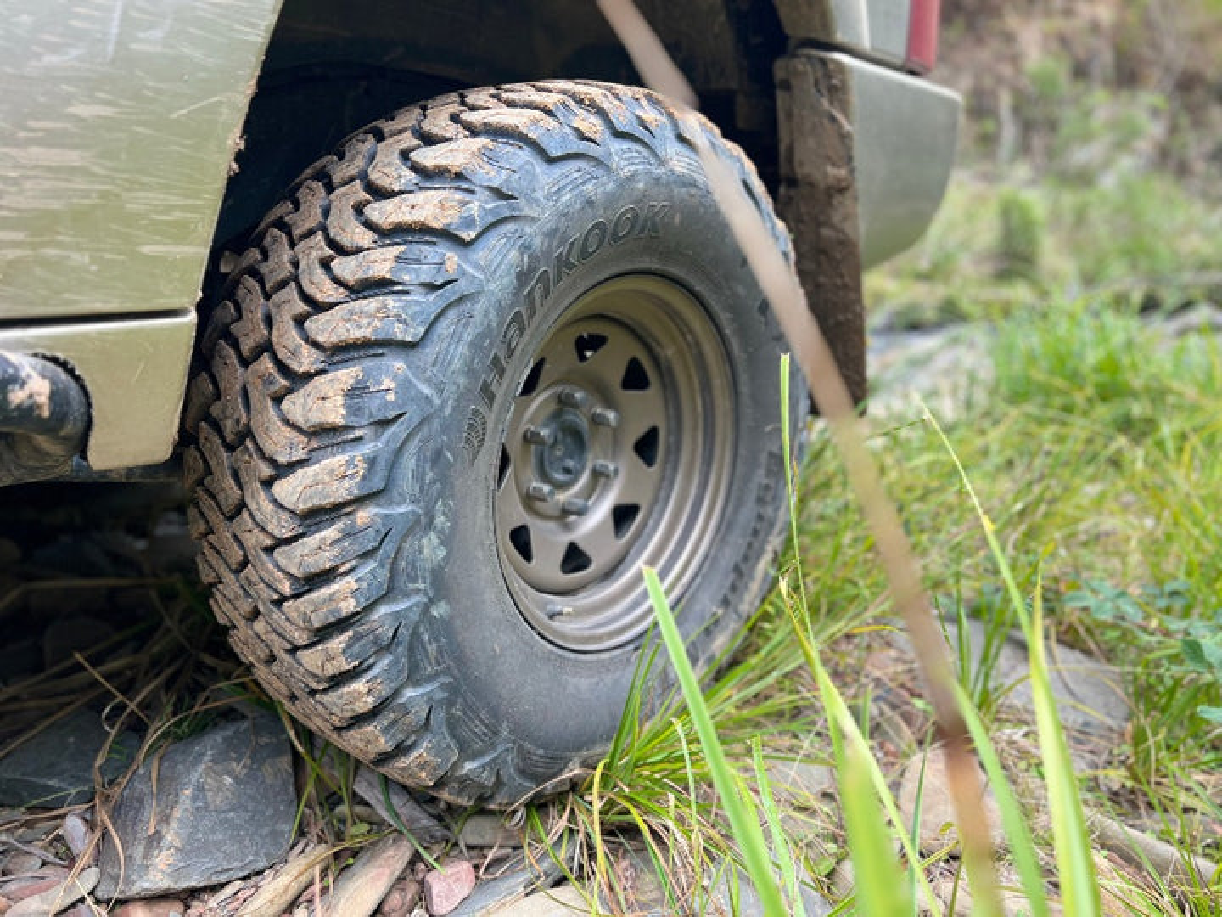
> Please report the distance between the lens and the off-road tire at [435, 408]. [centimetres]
about 151.6cm
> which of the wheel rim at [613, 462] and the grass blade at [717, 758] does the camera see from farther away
the wheel rim
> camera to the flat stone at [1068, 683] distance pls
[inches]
about 84.2in
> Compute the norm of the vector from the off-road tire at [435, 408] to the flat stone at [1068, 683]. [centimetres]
about 102.1cm
